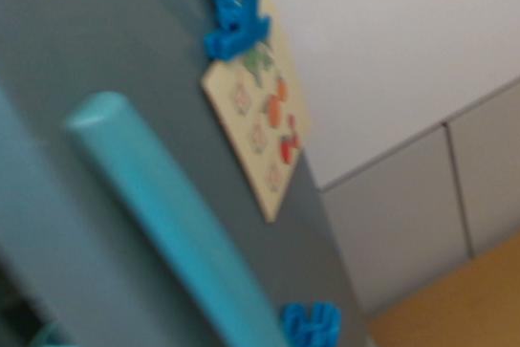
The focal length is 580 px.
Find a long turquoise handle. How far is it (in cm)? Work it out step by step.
Pixel: (183, 246)
Edge pixels: (187, 290), (238, 252)
Size in pixels = sqrt((238 - 187)^2 + (290 - 252)^2) = 64 px
Physical size: about 2.1 cm
Distance = focal length * physical size / size in pixels = 580 * 2.1 / 64 = 19.0 cm
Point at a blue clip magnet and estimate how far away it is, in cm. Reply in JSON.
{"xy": [235, 26], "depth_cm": 24.0}
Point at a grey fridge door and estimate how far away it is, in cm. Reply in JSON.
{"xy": [144, 74], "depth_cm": 19.5}
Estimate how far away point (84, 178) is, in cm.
15.7
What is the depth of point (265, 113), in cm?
27.5
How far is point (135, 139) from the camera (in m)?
0.162
